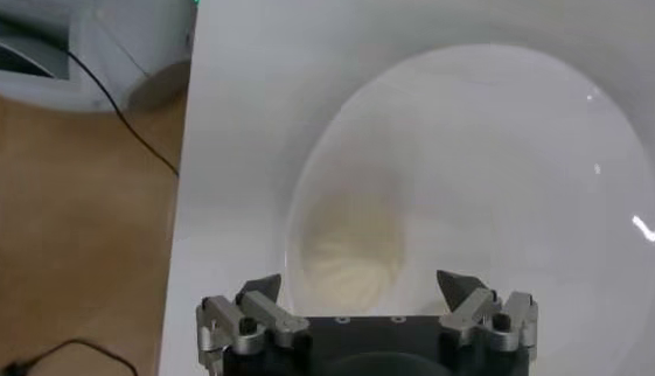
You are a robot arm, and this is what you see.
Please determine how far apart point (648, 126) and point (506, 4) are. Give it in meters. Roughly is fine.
0.17m
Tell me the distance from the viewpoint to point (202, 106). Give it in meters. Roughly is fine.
0.30m
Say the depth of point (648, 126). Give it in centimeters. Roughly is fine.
33cm
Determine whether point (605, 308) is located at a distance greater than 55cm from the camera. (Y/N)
N
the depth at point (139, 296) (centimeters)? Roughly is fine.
106cm
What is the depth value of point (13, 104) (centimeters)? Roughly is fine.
101cm
